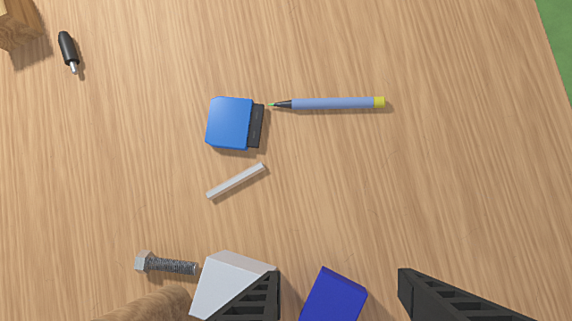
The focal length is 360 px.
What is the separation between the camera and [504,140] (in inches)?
10.26

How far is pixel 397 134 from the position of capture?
0.889ft

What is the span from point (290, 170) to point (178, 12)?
6.64 inches

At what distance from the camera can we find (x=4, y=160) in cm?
30.9

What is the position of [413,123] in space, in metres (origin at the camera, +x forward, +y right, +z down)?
(0.270, 0.096, -0.028)

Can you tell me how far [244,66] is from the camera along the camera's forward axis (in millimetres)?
293

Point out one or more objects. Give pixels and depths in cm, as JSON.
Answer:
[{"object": "plug", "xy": [234, 123], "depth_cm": 27.8}, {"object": "bolt", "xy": [163, 264], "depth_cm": 26.7}, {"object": "pen", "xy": [332, 102], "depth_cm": 27.2}, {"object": "cube", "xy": [18, 23], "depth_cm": 29.9}, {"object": "block", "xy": [224, 281], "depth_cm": 23.0}]

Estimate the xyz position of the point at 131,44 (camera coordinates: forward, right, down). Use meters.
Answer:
(0.309, -0.133, -0.101)

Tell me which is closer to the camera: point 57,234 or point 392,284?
point 392,284

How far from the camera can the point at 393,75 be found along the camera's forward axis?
0.277m

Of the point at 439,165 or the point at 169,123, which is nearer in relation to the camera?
the point at 439,165

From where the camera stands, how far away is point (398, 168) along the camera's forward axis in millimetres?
267

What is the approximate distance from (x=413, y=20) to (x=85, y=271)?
1.077ft

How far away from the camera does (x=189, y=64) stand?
0.300 metres

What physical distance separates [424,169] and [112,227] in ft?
0.816

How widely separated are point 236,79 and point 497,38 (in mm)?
203

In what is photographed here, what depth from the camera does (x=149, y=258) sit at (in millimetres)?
271
